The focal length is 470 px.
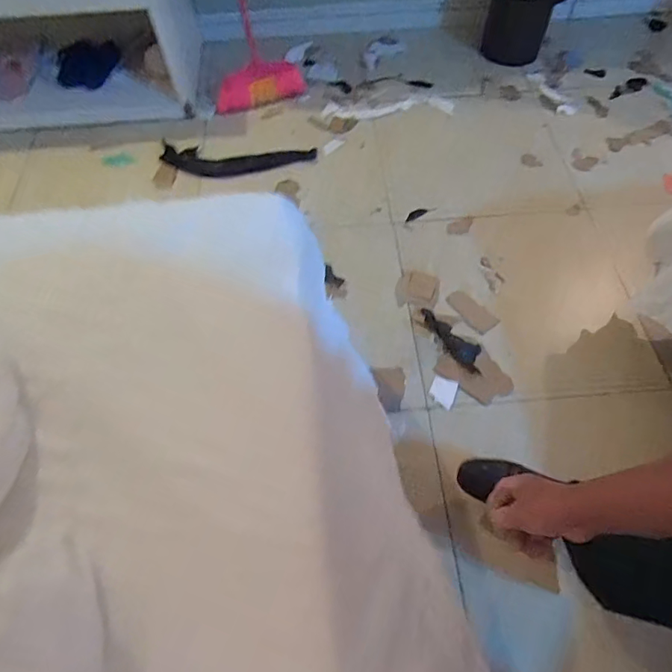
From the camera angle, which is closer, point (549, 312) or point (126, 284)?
point (126, 284)

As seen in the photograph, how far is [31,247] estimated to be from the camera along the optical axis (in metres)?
0.656

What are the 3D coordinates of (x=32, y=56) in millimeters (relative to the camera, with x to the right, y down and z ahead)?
(-1063, -979, 1652)

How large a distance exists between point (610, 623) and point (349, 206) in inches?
47.24

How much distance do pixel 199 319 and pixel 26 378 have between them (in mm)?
227

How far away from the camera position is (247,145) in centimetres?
153.0

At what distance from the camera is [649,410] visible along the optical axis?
1.156 meters

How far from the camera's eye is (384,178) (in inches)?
58.36

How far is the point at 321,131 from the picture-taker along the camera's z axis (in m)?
1.590

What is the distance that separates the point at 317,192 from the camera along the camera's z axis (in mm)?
1463

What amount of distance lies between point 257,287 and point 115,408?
0.869ft

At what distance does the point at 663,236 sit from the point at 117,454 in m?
1.174

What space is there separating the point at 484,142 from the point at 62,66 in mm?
1514

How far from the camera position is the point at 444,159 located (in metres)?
1.529

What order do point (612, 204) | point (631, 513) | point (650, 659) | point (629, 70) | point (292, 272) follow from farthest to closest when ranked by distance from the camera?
1. point (629, 70)
2. point (612, 204)
3. point (650, 659)
4. point (292, 272)
5. point (631, 513)

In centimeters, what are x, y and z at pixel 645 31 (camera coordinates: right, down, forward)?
(123.4, -121.3, 188.1)

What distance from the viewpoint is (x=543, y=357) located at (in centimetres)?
123.9

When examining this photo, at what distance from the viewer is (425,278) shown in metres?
1.346

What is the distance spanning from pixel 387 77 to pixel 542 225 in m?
0.802

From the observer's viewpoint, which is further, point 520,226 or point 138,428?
point 520,226

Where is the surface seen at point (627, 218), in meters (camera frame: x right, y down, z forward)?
(0.902, -0.364, 1.460)

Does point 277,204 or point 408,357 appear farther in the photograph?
point 408,357

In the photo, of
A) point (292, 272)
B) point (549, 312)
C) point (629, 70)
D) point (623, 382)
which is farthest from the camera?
point (629, 70)
